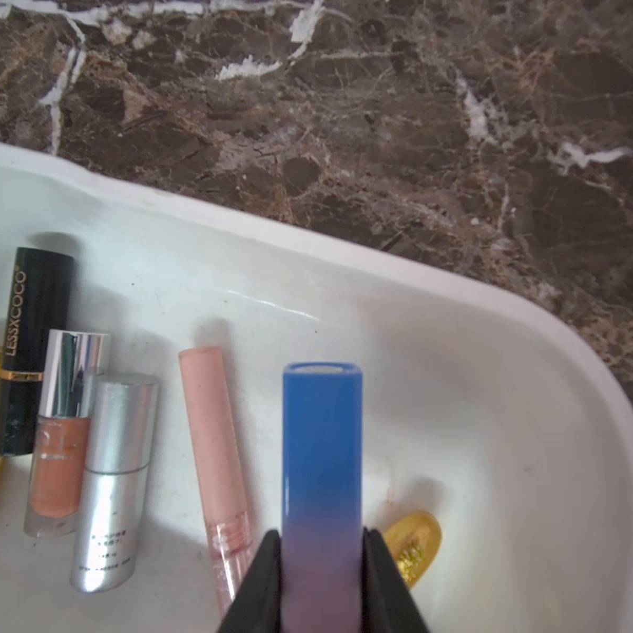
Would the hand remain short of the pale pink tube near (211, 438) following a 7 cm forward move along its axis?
No
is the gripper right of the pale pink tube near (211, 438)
Yes
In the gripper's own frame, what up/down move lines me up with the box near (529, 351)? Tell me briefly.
Shift 0.041 m up.
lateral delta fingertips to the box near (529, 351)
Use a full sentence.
The horizontal offset in the image from the tool tip to the box near (529, 351) is 0.052 m right.
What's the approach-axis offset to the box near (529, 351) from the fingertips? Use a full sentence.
Along the gripper's pointing direction, the box near (529, 351) lies ahead of the fingertips by 0.014 m.
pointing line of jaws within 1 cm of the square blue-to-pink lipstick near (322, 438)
No
